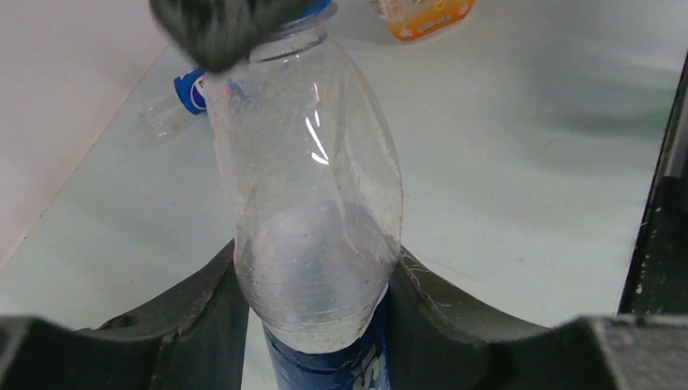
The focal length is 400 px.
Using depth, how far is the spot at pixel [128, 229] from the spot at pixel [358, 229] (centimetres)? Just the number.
50.4

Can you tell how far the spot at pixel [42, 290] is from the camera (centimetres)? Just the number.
51.2

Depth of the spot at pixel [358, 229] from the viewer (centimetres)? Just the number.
9.4

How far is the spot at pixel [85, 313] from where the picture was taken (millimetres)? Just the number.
467

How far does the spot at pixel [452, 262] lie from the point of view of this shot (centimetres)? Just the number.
35.5

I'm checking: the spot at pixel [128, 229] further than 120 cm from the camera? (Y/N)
N.

